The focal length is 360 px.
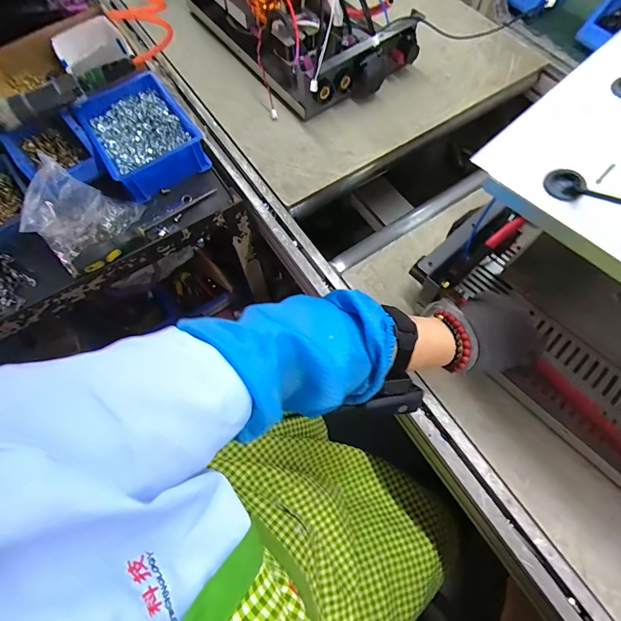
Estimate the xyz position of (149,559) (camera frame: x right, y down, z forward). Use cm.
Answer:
(-8.3, 12.8, 18.7)

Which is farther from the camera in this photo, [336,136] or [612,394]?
[336,136]

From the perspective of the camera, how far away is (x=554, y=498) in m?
0.415

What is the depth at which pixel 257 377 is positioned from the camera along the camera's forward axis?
0.872 feet

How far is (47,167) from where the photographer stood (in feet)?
1.702

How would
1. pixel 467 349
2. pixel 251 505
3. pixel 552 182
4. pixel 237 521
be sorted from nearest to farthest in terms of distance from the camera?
pixel 237 521 → pixel 552 182 → pixel 467 349 → pixel 251 505

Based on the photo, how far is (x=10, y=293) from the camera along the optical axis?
1.725ft

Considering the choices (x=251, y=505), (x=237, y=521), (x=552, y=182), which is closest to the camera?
(x=237, y=521)

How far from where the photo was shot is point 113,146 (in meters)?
0.583

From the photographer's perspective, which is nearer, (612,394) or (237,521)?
(237,521)

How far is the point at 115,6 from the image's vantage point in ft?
2.669

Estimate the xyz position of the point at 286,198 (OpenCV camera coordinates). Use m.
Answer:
(-0.040, -0.186, 0.605)

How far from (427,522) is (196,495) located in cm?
48.6

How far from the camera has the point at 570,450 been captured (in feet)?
1.377

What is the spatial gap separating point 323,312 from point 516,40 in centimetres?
77.8

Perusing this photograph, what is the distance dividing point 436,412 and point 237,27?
30.83 inches

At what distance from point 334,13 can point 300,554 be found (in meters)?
0.732

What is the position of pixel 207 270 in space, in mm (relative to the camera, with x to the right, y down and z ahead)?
(-266, -104, 943)

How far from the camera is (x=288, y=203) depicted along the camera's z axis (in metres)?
0.604

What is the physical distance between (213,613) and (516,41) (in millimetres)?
992

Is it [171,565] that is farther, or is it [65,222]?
[65,222]

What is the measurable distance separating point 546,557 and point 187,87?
3.037ft

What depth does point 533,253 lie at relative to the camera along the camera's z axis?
0.477m
